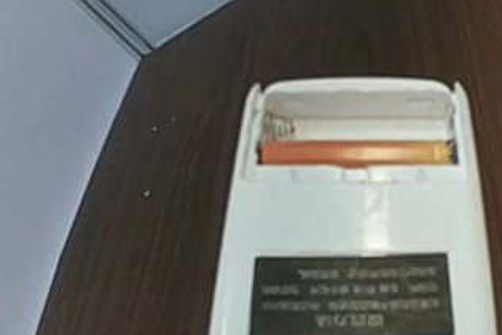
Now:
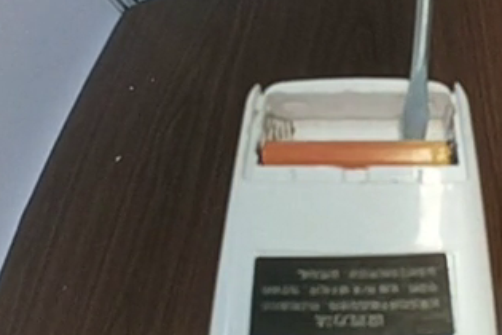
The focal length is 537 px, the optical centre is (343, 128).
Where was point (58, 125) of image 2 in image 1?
[87, 170]
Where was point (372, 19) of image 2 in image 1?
[369, 40]
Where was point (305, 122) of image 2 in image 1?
moved
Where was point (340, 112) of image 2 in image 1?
moved
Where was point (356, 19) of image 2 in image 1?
[354, 41]
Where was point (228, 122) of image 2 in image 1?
hidden
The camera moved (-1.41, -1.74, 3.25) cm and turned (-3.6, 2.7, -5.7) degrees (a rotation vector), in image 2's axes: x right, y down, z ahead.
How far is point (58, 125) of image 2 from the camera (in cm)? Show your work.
Match in image 1: (87, 170)
Lens distortion: too large to triangulate
Depth by eye ≈ 64.7 cm
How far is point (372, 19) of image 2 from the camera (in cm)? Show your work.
Match in image 1: (369, 40)
Lens distortion: small
Corrected for the turn = (369, 40) rotated by (3.6, -2.7, 5.7) degrees = (354, 7)
Shift in x = 354 − 372 = -18 px
Pixels from centre = 354 − 343 = 11 px
Depth = (focal length × move right − pixels from centre × move ahead) ÷ shift = (537 × (-1.41) − 11 × 3.25) ÷ (-18) = (-757.17 − 35.75) ÷ (-18) = -792.92 ÷ (-18) = 44.1 cm
